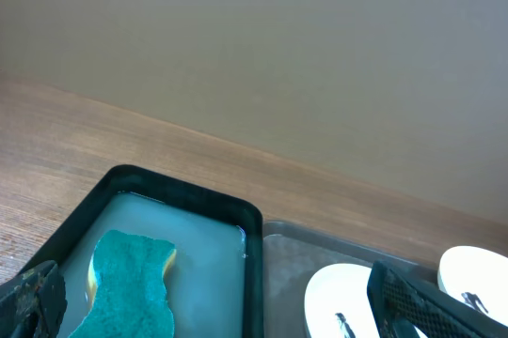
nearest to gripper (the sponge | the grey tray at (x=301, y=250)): The sponge
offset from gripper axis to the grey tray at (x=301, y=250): 0.108 m right; 0.190 m down
